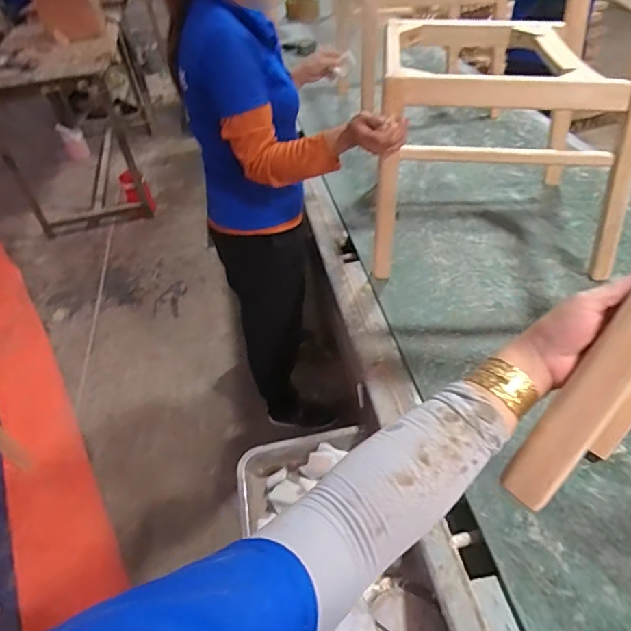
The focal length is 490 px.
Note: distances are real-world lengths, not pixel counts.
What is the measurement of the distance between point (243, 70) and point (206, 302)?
1.461 m

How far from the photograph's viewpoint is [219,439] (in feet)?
5.636

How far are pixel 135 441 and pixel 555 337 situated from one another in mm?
1647

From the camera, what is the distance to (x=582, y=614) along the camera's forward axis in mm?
605

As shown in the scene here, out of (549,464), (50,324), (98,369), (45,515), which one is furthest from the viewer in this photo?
(50,324)

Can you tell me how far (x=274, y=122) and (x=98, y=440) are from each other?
4.250 ft

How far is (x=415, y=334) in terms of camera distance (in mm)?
988

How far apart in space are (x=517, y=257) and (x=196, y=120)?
82.6 cm

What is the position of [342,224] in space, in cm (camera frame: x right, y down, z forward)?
(7.5, -25.1, 132.4)

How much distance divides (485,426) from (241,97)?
0.862m

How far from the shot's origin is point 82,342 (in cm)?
219.4

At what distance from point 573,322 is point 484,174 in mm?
1220

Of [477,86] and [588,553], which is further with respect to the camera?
[477,86]

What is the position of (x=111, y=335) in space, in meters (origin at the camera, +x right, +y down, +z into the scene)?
(-0.910, 0.087, 2.233)

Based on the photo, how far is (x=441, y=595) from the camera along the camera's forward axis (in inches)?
25.20

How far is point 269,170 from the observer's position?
0.993 meters

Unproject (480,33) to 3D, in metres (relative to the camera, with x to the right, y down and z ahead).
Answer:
(0.409, -0.698, 1.151)

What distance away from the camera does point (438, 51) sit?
2.462 metres

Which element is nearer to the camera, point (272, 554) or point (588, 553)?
point (272, 554)

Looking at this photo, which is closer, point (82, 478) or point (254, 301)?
point (254, 301)

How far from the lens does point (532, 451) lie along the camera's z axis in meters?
0.392

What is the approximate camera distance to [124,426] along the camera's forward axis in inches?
71.92

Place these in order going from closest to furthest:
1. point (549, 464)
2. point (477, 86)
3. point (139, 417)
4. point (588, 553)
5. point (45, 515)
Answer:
point (549, 464)
point (588, 553)
point (477, 86)
point (45, 515)
point (139, 417)
